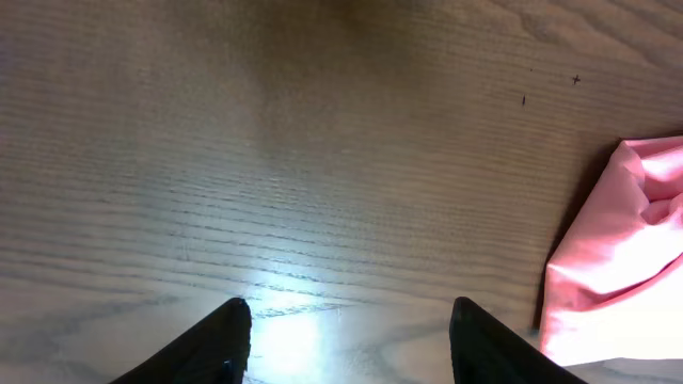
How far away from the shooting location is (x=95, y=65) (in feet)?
0.558

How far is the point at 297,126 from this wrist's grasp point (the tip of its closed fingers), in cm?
12.5

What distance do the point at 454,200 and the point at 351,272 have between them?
8.0 centimetres

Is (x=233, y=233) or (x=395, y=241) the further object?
(x=395, y=241)

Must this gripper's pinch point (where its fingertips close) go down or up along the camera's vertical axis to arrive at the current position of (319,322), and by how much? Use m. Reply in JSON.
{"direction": "down", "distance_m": 0.050}

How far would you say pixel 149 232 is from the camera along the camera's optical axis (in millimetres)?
193

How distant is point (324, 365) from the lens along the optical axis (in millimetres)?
232

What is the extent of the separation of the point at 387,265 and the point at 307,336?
0.070 meters

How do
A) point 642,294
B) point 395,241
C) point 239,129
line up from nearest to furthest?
point 239,129, point 395,241, point 642,294

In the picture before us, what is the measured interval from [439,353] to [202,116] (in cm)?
22.2

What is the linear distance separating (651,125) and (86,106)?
0.349m

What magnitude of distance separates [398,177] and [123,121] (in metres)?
0.154

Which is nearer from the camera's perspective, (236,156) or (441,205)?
(236,156)

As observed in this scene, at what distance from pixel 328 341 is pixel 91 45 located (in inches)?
8.43

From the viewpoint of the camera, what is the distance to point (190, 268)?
0.201 metres

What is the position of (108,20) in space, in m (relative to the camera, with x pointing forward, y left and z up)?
(0.167, 0.115, 0.084)

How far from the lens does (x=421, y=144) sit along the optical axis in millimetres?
210

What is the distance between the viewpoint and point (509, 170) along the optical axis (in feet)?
0.739

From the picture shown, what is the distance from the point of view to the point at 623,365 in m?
0.285

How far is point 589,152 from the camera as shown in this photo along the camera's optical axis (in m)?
0.233

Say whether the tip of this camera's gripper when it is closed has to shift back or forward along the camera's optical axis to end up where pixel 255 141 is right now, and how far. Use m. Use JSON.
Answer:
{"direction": "forward", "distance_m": 0.097}

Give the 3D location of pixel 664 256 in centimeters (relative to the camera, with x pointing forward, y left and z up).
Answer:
(23.9, -22.3, -4.4)

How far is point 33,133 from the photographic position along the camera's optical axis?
0.172 m

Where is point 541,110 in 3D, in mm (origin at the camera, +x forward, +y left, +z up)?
(220, -126, 53)

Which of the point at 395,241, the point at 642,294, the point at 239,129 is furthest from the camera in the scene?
the point at 642,294

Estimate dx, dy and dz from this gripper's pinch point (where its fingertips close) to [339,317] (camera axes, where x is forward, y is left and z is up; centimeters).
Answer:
(13.1, 0.2, -4.8)

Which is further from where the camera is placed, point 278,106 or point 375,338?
point 375,338
